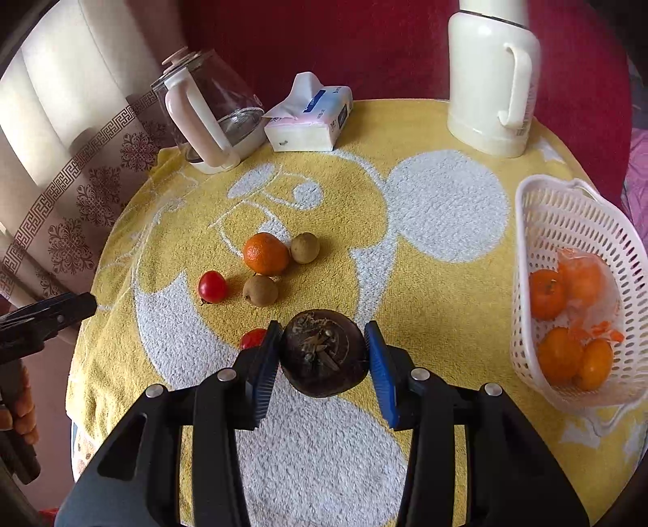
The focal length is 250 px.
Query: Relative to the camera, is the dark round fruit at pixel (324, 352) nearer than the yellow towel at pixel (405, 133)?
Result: Yes
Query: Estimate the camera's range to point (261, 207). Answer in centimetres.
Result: Seen from the camera, point (261, 207) lies at a depth of 26.2 cm.
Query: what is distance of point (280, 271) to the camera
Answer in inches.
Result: The z-distance from the camera to point (280, 271) is 8.2 in.
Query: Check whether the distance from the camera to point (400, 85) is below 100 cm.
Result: Yes
